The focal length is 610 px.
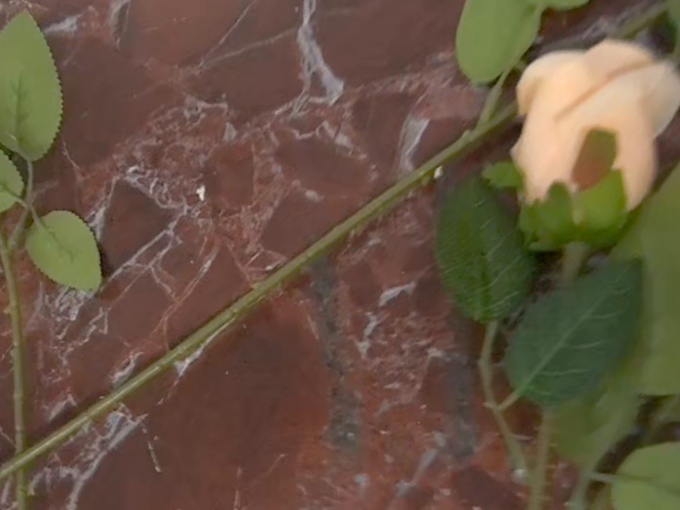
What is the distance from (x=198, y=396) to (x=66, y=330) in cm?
7.6

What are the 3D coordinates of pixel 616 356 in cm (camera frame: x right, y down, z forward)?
(7.9, 3.0, 19.4)

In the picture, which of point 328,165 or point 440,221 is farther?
point 328,165

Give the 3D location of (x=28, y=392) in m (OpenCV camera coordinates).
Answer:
(-0.145, 0.060, 0.261)

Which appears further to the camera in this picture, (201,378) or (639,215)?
(201,378)

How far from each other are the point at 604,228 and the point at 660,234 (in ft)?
0.059

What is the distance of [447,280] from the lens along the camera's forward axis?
0.221 meters

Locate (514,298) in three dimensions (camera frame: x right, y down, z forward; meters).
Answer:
(0.057, 0.015, 0.222)

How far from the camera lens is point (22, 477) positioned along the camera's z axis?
0.233m

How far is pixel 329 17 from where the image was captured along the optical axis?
295 millimetres

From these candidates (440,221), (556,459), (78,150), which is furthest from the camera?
(78,150)

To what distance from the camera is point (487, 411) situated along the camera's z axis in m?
0.222

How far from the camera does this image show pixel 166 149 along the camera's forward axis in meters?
0.291

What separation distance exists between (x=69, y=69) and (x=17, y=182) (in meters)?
0.073

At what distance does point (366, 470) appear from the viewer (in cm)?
22.2

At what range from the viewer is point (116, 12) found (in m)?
0.328

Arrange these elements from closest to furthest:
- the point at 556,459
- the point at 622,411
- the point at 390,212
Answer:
the point at 622,411
the point at 556,459
the point at 390,212

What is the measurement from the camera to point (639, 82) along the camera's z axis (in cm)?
21.0

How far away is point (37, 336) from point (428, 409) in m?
0.180

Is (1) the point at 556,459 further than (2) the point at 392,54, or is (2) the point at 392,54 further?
(2) the point at 392,54

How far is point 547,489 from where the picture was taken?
0.684 ft

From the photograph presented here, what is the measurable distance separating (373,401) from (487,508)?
0.169 feet

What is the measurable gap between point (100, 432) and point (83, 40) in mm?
199
